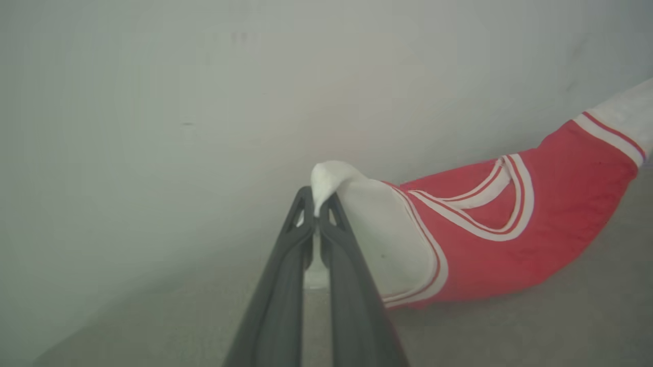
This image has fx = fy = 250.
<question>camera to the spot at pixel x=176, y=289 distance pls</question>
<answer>Approx. 32.5 cm.</answer>
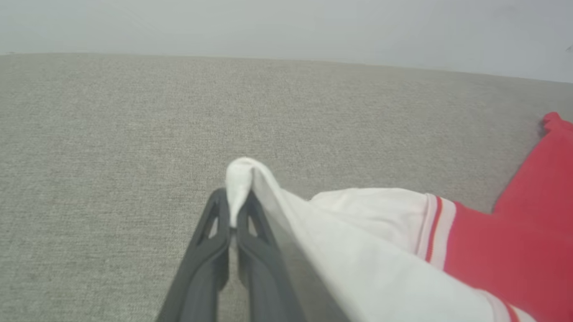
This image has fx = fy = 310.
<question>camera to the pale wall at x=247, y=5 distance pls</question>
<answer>Approx. 52.4 cm.</answer>
